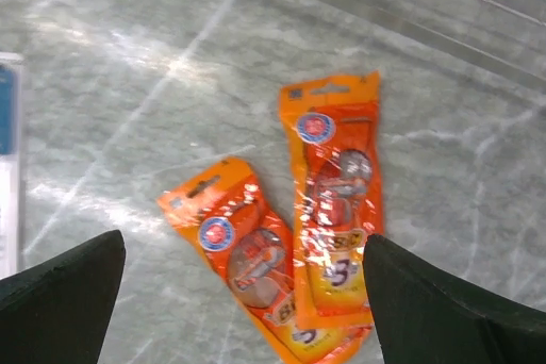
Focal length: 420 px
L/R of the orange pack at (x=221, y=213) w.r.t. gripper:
left
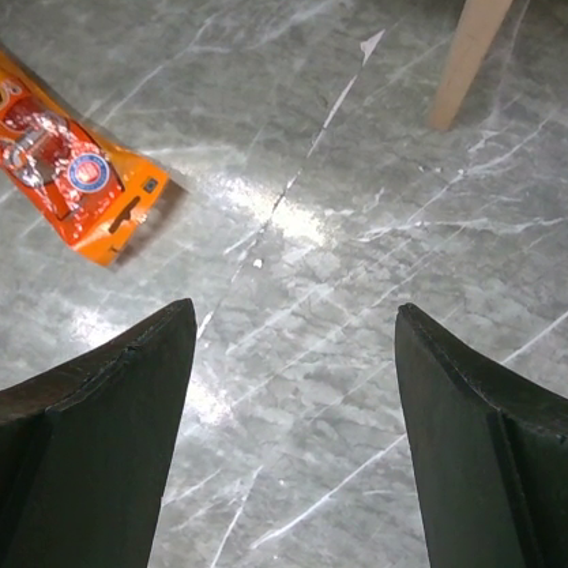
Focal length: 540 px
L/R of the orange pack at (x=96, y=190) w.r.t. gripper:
left
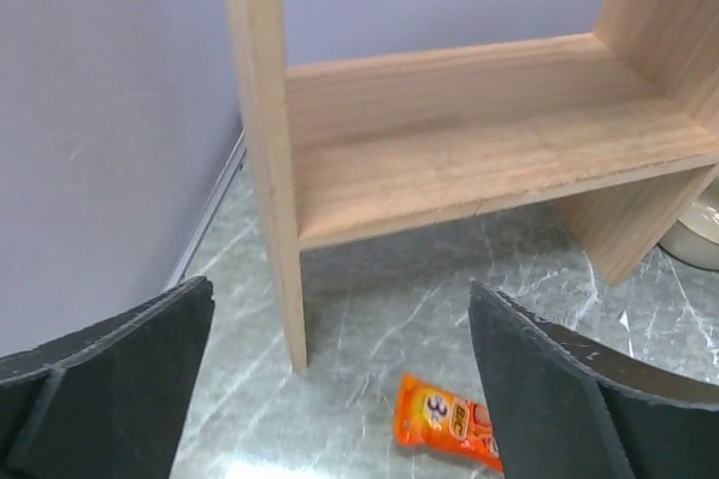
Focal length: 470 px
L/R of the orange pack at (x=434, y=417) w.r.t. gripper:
right
